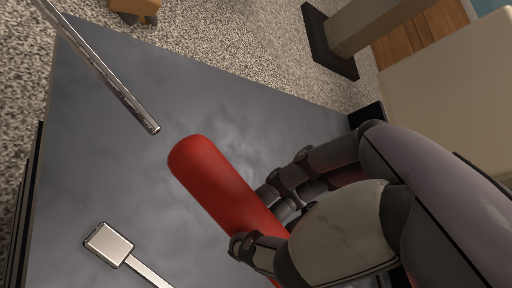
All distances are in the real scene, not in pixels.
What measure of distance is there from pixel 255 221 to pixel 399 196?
8.2cm

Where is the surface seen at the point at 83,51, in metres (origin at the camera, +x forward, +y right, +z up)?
(0.132, -0.081, 0.043)

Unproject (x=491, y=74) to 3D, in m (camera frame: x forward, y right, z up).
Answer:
(1.635, 1.363, 0.402)

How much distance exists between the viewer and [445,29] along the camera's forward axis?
3.395 m

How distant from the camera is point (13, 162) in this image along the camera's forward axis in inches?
39.20

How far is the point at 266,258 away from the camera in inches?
4.26

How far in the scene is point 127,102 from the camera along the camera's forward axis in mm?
138

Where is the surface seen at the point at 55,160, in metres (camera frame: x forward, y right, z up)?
(0.350, -0.249, -0.020)

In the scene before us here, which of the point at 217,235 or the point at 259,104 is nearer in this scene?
the point at 217,235

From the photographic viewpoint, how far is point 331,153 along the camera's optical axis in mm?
129

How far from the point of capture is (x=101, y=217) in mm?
362

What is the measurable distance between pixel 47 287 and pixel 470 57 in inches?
86.53

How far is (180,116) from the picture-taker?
0.494 meters

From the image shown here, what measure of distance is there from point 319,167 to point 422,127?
204.7cm

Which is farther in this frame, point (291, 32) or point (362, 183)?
point (291, 32)

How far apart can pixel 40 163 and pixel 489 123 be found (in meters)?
2.043

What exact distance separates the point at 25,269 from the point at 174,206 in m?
0.182

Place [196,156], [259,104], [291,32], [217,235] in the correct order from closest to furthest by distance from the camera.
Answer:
1. [196,156]
2. [217,235]
3. [259,104]
4. [291,32]

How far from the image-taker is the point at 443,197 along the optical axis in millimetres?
65

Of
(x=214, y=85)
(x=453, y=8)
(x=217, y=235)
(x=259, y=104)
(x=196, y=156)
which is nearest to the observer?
(x=196, y=156)

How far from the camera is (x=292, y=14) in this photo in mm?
2807

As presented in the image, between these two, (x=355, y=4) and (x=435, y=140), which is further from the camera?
(x=355, y=4)

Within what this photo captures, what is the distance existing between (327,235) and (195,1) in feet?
7.005
